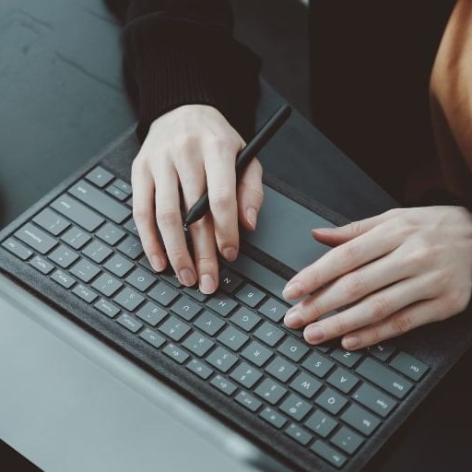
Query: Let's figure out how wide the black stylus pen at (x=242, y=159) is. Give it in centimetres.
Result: 0.9 centimetres
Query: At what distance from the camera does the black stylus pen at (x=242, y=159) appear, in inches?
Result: 34.1 inches
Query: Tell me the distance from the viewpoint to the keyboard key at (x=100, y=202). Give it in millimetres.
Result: 855 millimetres
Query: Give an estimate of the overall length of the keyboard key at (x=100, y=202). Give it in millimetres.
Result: 43 millimetres
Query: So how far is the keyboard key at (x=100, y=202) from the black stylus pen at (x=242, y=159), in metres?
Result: 0.102 metres
